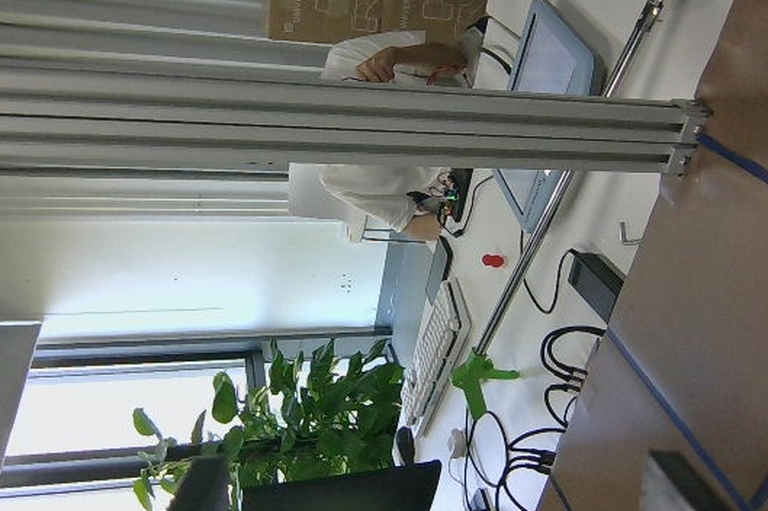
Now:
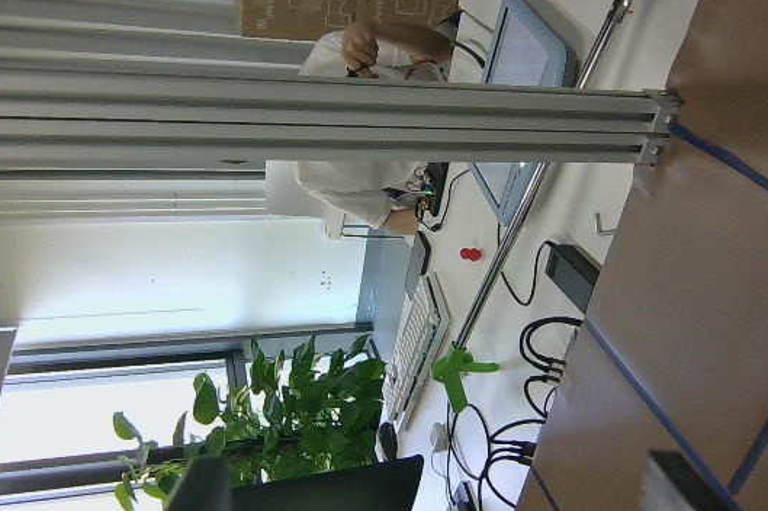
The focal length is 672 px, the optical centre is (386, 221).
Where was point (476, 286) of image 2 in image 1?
[498, 293]
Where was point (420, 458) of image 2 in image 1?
[438, 463]
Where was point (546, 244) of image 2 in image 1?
[570, 252]
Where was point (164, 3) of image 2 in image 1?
[193, 5]
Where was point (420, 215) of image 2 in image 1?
[442, 220]
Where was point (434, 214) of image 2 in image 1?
[457, 219]
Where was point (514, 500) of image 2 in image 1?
[532, 508]
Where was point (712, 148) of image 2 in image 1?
[740, 160]
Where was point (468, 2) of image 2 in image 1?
[495, 7]
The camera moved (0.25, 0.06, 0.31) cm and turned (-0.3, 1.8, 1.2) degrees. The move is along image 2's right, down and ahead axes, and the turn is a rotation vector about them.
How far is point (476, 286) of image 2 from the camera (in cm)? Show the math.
In image 1: (498, 293)
Lens distortion: small
Without the rotation = (498, 293) rotated by (0.3, -1.8, -1.2) degrees = (478, 287)
Parallax in x = 478 - 476 = 2 px, too small to triangulate
Depth ≈ 117.8 cm
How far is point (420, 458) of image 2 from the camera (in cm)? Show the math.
In image 1: (438, 463)
Lens distortion: small
Without the rotation = (438, 463) rotated by (0.3, -1.8, -1.2) degrees = (422, 458)
Parallax in x = 422 - 420 = 2 px, too small to triangulate
Depth ≈ 107.2 cm
